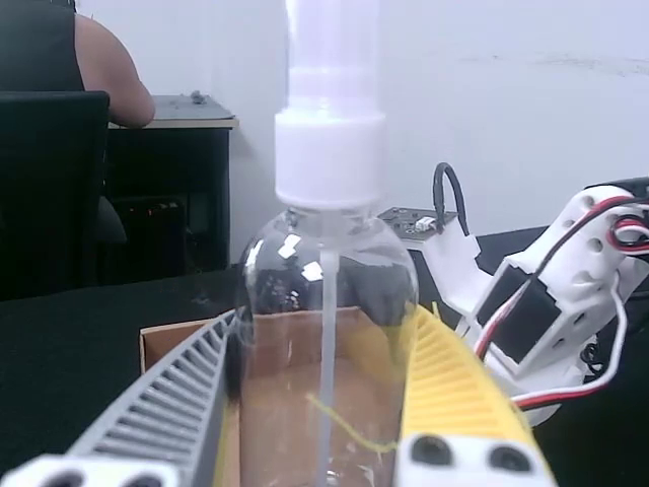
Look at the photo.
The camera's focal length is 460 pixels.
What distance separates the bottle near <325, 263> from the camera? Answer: 9.4 cm
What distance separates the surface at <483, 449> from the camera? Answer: 7.4 cm
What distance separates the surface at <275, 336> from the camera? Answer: 9.7 cm
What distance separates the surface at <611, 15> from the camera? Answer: 65.5 cm
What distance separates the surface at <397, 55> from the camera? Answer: 111.7 cm
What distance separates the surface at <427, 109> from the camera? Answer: 104.7 cm
